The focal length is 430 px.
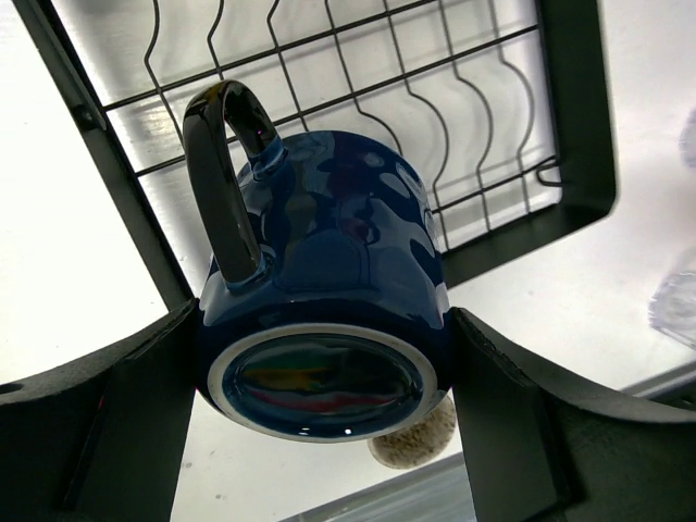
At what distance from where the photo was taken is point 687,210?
392 mm

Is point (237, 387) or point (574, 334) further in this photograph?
point (574, 334)

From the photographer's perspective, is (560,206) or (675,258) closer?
(560,206)

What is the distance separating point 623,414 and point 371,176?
10.3 centimetres

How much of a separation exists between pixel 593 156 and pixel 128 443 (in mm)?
309

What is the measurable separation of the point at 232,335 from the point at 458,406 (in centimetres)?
7.2

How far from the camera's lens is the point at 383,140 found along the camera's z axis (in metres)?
0.292

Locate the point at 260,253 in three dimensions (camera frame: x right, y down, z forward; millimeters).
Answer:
(-22, -3, 110)

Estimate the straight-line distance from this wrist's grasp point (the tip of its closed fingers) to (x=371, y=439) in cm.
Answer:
20.6

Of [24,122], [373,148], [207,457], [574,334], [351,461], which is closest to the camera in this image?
[373,148]

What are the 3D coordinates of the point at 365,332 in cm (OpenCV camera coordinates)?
(0.5, 1.7, 10.6)

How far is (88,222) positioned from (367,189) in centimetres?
20.7

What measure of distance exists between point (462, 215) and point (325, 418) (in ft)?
0.765

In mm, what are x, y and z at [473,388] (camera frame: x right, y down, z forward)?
(34, 34, 114)

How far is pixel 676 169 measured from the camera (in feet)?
1.235

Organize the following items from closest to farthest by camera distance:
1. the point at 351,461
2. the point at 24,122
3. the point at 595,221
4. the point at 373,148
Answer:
1. the point at 373,148
2. the point at 24,122
3. the point at 595,221
4. the point at 351,461

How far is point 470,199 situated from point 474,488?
0.243 metres

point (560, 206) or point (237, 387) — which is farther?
point (560, 206)

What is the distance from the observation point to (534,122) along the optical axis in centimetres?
31.7

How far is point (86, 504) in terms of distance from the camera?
7.7cm

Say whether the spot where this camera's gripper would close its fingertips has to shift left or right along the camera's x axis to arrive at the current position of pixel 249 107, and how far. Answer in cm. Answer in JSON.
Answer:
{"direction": "left", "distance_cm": 2.5}

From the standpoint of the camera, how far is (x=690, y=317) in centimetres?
38.5

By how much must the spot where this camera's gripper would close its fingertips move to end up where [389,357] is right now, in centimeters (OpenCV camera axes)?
(1.7, 0.7, -3.6)

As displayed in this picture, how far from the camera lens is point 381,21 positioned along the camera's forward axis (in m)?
0.271

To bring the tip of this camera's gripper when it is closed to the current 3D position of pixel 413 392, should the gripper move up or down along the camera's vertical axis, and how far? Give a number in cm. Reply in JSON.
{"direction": "down", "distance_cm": 1.9}

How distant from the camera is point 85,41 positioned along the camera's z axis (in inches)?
9.24

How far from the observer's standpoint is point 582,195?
305mm
